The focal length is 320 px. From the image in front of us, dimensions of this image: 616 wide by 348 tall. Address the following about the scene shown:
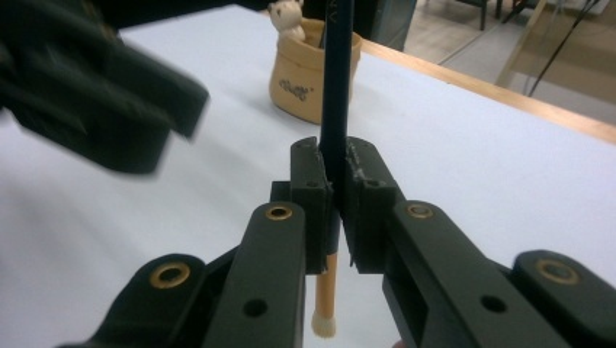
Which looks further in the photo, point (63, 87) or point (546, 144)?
point (546, 144)

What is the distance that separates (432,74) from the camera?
0.475 metres

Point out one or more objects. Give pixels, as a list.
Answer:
- dark pencil (334, 87)

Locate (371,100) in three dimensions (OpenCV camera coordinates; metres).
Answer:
(0.073, -0.084, 0.364)

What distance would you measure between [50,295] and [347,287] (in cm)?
17.1

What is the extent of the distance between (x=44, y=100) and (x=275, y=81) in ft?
0.783

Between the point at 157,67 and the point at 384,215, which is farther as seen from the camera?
the point at 157,67

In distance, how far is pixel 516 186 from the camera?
27.6cm

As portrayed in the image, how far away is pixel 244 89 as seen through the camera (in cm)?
35.8

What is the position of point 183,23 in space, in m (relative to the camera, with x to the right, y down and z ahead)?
(-0.191, -0.232, 0.485)

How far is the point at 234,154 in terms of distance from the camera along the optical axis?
275 millimetres

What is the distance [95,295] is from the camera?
0.585 ft

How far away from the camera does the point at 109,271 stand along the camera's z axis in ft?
0.620

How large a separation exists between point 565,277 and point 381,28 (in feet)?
5.745

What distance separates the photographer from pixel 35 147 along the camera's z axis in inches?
10.26

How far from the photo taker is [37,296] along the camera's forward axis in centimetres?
17.5

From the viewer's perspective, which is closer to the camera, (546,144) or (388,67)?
(546,144)

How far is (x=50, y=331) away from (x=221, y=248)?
0.095m
